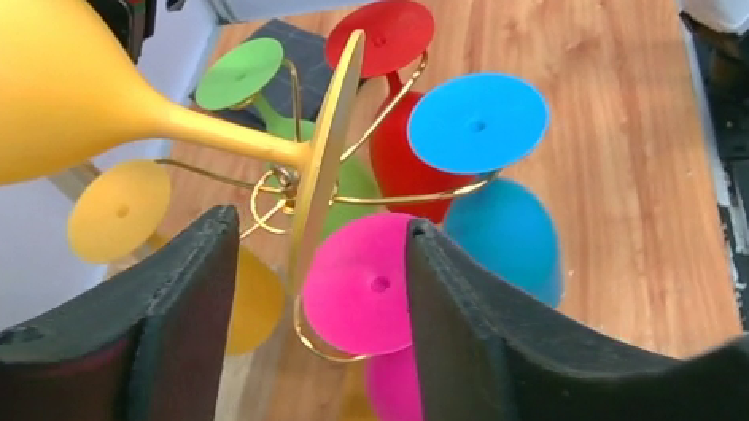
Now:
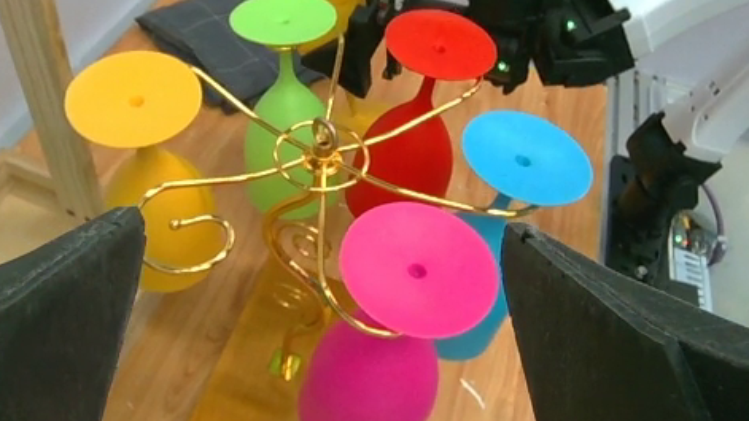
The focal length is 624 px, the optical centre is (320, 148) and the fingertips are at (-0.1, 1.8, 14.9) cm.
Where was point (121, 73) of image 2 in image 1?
[106, 191]
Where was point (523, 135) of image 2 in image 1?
[470, 100]
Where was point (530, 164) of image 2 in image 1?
[484, 127]
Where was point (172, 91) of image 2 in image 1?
[147, 193]
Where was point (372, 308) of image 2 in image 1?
[339, 340]
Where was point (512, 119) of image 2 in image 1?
[457, 87]
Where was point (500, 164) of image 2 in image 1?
[451, 142]
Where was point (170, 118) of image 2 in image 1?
[148, 219]
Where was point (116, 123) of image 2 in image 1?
[109, 236]
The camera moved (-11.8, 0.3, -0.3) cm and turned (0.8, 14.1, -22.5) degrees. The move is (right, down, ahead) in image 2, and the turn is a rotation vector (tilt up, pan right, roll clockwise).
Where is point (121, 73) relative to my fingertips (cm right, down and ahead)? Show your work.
Same point in image 1: (106, 191)
Lens distortion: small
Corrected for the turn = (106, 191) rotated by (-0.8, -14.1, 22.5) degrees = (-84, 77)
Disparity in x = -84 − 121 = -205 px
Pixels from centre = -84 − 320 = -404 px
Depth = (focal length × move right − pixels from centre × move ahead) ÷ disparity = (624 × (-11.8) − (-404) × (-0.3)) ÷ (-205) = (-7363.2 − 121.2) ÷ (-205) = -7484.4 ÷ (-205) = 36.5 cm
Right of the camera = (x − centre x) × depth ÷ focal length = (121 − 320) × 36.5 ÷ 624 = -11.6 cm
Down from the camera = (y − centre y) × depth ÷ focal length = (73 − 148) × 36.5 ÷ 624 = -4.4 cm
From the fingertips = (right, down, depth) − fingertips = (-11.6, -4.4, 36.5) − (-0.1, 1.8, 14.9) = (-11.5, -6.2, 21.6) cm
Between the fingers? no
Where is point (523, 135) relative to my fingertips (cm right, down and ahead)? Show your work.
Same point in image 1: (470, 100)
Lens distortion: small
Corrected for the turn = (470, 100) rotated by (-0.8, -14.1, 22.5) degrees = (322, 140)
Disparity in x = 322 − 523 = -201 px
Pixels from centre = 322 − 320 = 2 px
Depth = (focal length × move right − pixels from centre × move ahead) ÷ disparity = (624 × (-11.8) − 2 × (-0.3)) ÷ (-201) = (-7363.2 − (-0.6)) ÷ (-201) = -7362.6 ÷ (-201) = 36.6 cm
Right of the camera = (x − centre x) × depth ÷ focal length = (523 − 320) × 36.6 ÷ 624 = 11.9 cm
Down from the camera = (y − centre y) × depth ÷ focal length = (135 − 148) × 36.6 ÷ 624 = -0.8 cm
From the fingertips = (right, down, depth) − fingertips = (11.9, -0.8, 36.6) − (-0.1, 1.8, 14.9) = (12.0, -2.6, 21.7) cm
Between the fingers? no
